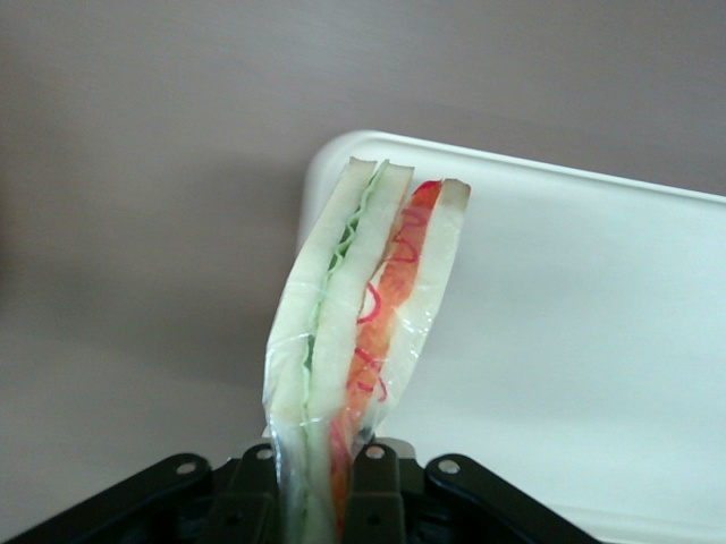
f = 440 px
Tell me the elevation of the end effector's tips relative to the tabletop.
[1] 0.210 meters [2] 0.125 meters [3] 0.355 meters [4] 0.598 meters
2
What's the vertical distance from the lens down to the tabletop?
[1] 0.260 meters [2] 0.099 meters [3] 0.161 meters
1
